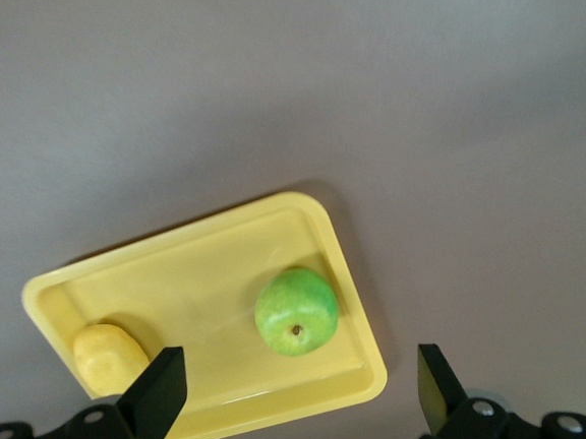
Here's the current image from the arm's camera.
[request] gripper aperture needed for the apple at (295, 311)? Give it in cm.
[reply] Approximately 8.1 centimetres.
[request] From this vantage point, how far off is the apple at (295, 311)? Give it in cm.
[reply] Approximately 35.8 centimetres.
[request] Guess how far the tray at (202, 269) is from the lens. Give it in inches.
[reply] Approximately 16.5 inches.
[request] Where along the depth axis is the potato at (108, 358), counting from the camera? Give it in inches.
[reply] Approximately 16.2 inches.
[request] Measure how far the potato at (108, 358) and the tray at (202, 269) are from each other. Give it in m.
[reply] Approximately 0.134 metres.
